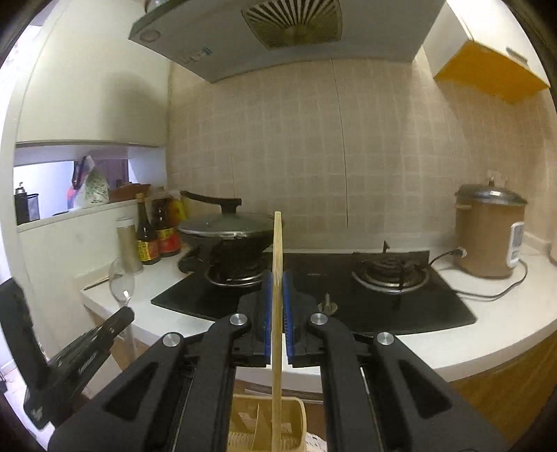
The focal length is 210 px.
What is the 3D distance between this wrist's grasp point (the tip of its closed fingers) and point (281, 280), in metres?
0.014

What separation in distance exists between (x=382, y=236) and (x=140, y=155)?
48.81 inches

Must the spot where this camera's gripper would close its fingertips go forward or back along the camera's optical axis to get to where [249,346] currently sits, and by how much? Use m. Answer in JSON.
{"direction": "back", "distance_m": 0.062}

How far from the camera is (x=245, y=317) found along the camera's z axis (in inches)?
3.10

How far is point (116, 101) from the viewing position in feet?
1.860

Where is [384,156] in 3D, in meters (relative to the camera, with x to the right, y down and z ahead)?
(0.393, -0.258, 0.689)

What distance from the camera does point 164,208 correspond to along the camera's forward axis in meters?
0.802

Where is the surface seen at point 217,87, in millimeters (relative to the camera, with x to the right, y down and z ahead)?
(-273, -630, 795)

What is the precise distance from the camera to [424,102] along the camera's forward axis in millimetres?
586

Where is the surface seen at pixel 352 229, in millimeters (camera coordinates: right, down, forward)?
(283, 13, 780)

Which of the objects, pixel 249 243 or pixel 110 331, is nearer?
pixel 110 331

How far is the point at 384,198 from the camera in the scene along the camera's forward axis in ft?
2.370

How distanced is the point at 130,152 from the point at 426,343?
1.287 meters

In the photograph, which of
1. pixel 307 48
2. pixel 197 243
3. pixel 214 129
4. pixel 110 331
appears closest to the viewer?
pixel 110 331

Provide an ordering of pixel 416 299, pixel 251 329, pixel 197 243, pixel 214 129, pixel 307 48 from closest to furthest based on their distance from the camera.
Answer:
pixel 251 329 < pixel 416 299 < pixel 197 243 < pixel 307 48 < pixel 214 129

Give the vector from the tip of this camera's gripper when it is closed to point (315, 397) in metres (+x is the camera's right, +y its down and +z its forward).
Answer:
(0.062, 0.251, 0.141)

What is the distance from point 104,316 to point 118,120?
0.724 m

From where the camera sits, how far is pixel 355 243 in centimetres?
78.6

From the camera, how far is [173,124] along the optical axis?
89.1cm

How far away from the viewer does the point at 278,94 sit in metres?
0.740

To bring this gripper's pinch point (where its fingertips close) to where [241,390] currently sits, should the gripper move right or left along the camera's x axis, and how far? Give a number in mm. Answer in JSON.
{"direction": "left", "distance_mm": 67}

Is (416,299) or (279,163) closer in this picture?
(416,299)

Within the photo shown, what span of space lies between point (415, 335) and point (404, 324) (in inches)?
1.32

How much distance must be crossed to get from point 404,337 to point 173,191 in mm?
994

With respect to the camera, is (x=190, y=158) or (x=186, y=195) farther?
(x=190, y=158)

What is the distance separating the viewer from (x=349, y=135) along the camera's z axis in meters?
0.708

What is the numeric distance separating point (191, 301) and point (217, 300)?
0.210 ft
